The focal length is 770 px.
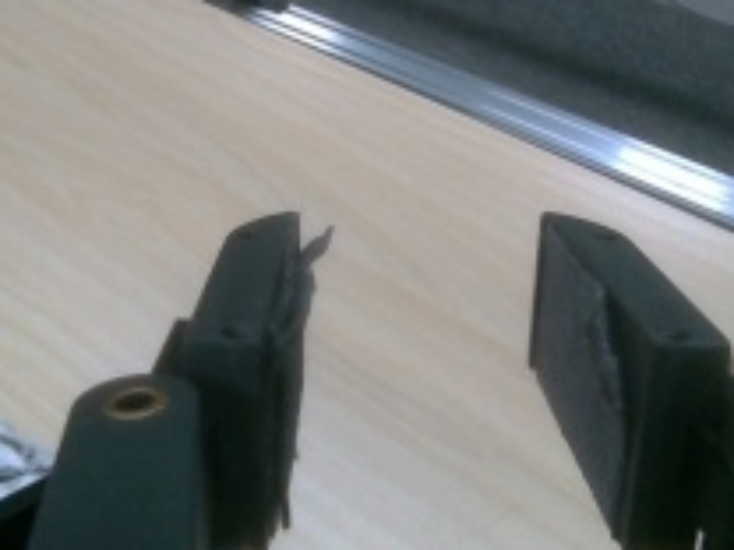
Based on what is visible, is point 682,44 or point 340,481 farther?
point 682,44

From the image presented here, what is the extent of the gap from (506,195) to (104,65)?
26.9cm

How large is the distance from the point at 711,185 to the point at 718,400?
122.5 centimetres

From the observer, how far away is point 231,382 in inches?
2.40

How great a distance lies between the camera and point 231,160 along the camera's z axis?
0.43m

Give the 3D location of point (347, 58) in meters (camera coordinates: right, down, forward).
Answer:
(-0.036, -0.403, 1.395)

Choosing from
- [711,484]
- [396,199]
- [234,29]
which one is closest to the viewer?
[711,484]

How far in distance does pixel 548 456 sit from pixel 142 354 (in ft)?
0.62

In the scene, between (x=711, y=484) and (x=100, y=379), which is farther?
(x=100, y=379)

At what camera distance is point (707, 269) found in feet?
1.23

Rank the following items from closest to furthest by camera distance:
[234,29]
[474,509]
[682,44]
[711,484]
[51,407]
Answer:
[711,484] < [474,509] < [51,407] < [234,29] < [682,44]

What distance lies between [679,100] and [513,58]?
298mm

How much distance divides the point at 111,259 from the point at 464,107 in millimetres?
999

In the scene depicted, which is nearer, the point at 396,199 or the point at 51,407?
the point at 51,407

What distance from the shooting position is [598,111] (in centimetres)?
132.0

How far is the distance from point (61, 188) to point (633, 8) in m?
1.33

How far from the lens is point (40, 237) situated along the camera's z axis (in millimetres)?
402

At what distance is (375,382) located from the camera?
0.35 m

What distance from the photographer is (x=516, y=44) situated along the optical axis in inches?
56.06

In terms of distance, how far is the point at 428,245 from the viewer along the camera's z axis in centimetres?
38.9

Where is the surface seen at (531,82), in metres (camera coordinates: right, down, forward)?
(0.294, -0.347, 1.365)

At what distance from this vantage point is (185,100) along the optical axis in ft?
1.50

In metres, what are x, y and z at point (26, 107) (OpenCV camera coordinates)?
(-0.209, -0.103, 0.458)
